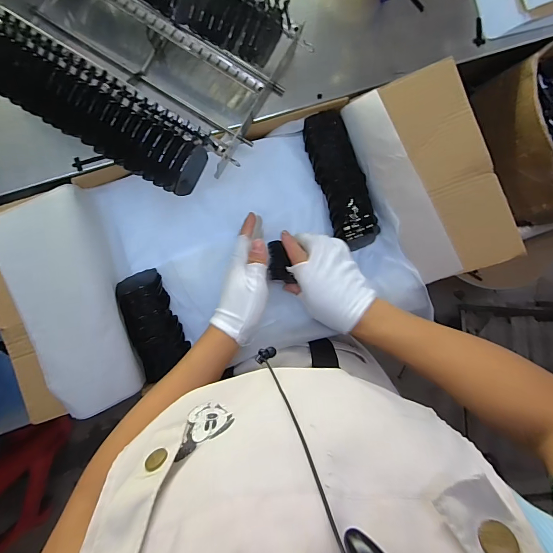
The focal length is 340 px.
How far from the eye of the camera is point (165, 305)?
0.451 metres

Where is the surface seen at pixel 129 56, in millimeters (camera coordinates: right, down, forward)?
(-223, -335, 489)

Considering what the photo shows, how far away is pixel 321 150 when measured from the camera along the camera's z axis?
47.5cm

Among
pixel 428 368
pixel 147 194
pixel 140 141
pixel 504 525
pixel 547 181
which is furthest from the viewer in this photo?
pixel 547 181

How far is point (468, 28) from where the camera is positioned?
503 millimetres

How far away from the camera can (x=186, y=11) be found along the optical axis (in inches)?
13.94

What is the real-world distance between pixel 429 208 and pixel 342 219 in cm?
11.1

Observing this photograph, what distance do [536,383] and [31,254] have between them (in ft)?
1.784

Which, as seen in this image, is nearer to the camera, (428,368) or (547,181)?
(428,368)

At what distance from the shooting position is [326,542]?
16.7 centimetres

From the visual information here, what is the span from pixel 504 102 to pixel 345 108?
0.982 ft

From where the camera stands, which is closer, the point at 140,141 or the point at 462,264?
the point at 140,141

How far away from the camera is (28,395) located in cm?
41.3

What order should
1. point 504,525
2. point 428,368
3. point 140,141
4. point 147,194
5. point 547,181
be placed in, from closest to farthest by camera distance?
1. point 504,525
2. point 140,141
3. point 428,368
4. point 147,194
5. point 547,181

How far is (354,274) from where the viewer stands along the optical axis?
432mm

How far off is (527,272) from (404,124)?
143.0 centimetres

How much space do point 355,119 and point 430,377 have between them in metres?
0.341

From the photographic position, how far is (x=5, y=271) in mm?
397

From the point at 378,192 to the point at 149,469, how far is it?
413 mm

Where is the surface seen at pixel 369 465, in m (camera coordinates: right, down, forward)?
(0.051, 0.104, 0.203)

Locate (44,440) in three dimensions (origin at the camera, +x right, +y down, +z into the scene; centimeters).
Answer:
(-74.1, 51.5, 108.7)

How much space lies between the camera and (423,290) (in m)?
0.475

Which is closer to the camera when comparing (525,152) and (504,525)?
(504,525)
